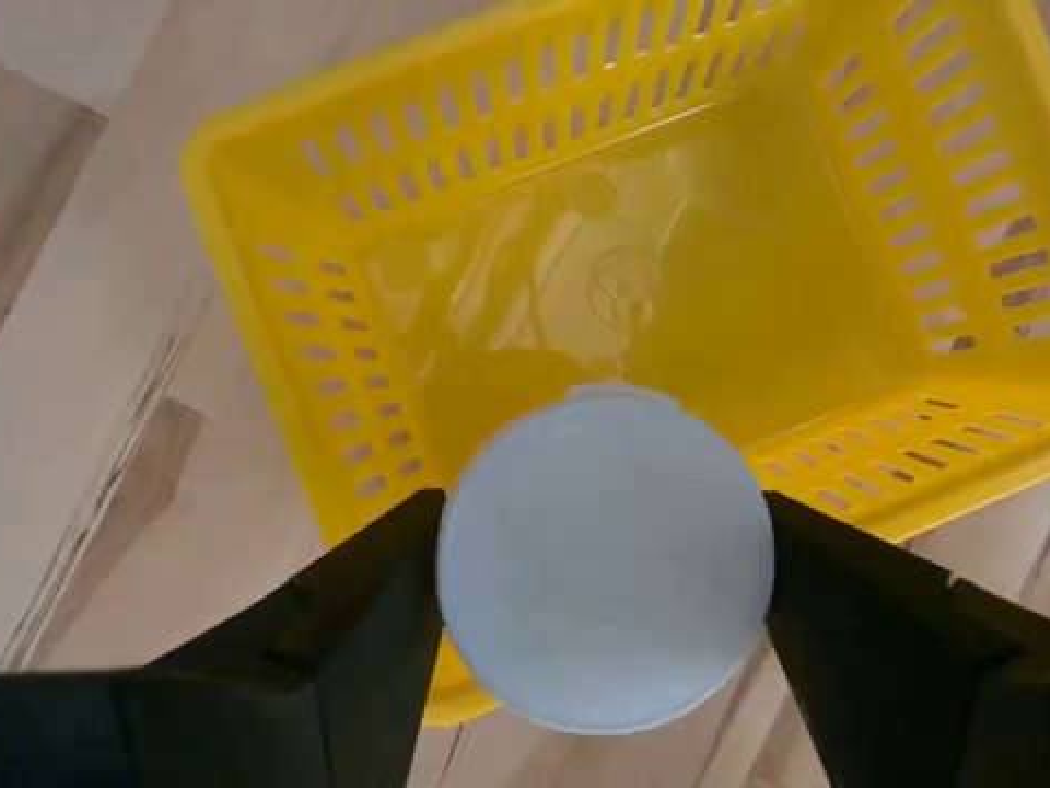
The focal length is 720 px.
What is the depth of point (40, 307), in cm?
17.6
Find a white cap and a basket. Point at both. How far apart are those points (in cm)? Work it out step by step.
White cap: pixel (604, 548), depth ~ 8.8 cm
Basket: pixel (736, 204), depth ~ 18.1 cm
Difference across the image ~ 7.9 cm
Depth difference = 18.1 - 8.8 = 9.3 cm
Distance = sqrt(difference across the image**2 + depth difference**2) = sqrt(7.9**2 + 9.3**2) = 12.2 cm
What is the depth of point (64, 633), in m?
0.175
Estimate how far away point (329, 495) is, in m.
0.122
